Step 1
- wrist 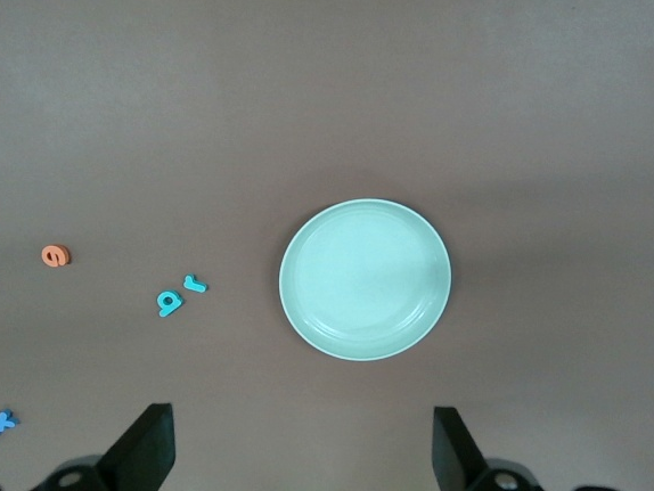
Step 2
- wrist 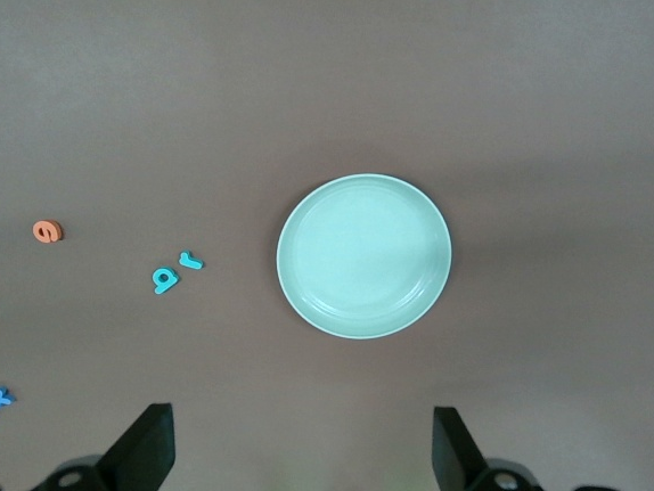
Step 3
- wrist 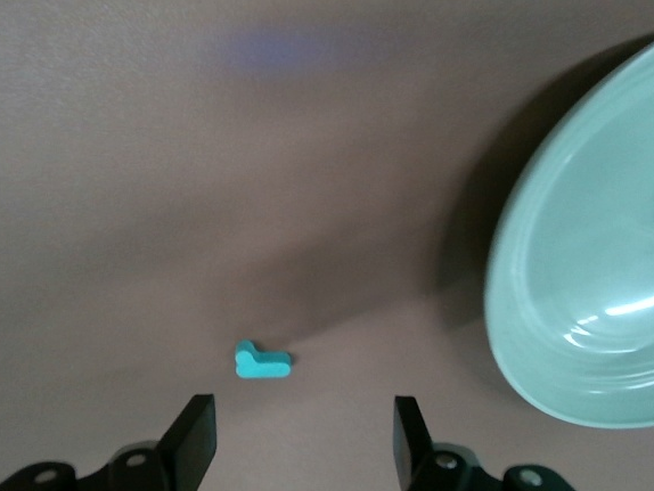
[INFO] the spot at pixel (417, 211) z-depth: 18.7 cm
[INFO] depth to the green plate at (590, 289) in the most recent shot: 20.9 cm
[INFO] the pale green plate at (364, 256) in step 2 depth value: 51.9 cm
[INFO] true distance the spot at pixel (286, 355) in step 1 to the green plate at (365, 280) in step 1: 14.0 cm
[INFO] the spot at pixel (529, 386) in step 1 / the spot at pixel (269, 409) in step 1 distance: 34.8 cm
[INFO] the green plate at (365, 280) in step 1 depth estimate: 52.8 cm
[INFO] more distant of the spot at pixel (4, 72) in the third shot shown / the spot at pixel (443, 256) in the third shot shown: The spot at pixel (443, 256) in the third shot shown
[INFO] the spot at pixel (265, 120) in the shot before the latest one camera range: 47.1 cm
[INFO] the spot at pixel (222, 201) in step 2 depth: 49.7 cm
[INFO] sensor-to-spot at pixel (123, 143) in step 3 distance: 16.3 cm
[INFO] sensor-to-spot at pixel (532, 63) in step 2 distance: 46.1 cm
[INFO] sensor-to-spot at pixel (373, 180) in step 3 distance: 17.9 cm
